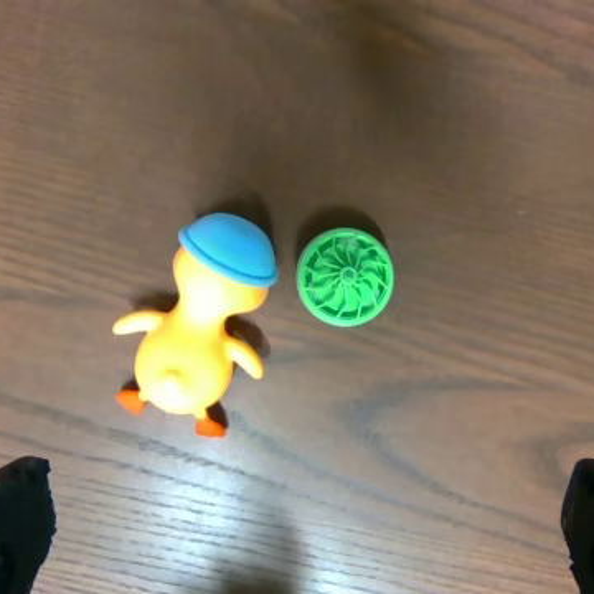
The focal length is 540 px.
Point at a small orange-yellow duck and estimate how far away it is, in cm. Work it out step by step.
Location: (225, 271)
Opposite edges: (153, 403), (263, 232)
Size in the image = sqrt((263 - 153)^2 + (403 - 232)^2) = 203 px
True size: about 10.0 cm
Distance = focal length * true size / size in the image = 540 * 10.0 / 203 = 26.6 cm
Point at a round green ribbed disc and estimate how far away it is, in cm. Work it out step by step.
Location: (347, 279)
Opposite edges: (345, 228), (345, 325)
Size in the image = 325 - 228 = 97 px
True size: about 5.1 cm
Distance = focal length * true size / size in the image = 540 * 5.1 / 97 = 28.4 cm
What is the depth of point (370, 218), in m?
0.308
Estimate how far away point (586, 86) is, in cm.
31.4
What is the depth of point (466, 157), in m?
0.311
